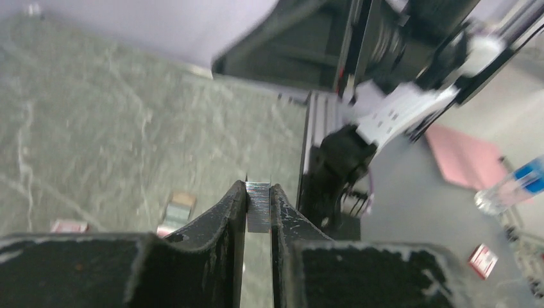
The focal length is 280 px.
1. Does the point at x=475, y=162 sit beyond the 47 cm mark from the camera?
Yes.
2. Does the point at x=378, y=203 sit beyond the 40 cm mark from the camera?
Yes.
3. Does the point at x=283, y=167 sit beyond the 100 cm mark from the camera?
No.
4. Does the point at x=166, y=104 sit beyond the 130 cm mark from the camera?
No.
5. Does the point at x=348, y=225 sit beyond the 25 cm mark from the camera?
Yes.
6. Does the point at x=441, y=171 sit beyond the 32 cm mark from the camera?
Yes.
